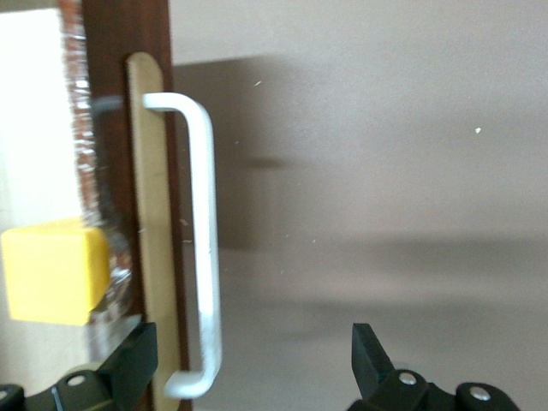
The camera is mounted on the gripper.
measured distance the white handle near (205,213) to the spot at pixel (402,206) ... 7 inches
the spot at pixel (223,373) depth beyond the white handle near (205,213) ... 7 inches
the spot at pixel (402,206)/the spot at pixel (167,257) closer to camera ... The spot at pixel (167,257)
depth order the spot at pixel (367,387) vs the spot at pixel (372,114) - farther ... The spot at pixel (372,114)
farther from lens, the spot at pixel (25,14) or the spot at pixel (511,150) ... The spot at pixel (511,150)
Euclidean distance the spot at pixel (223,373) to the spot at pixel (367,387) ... 10 inches
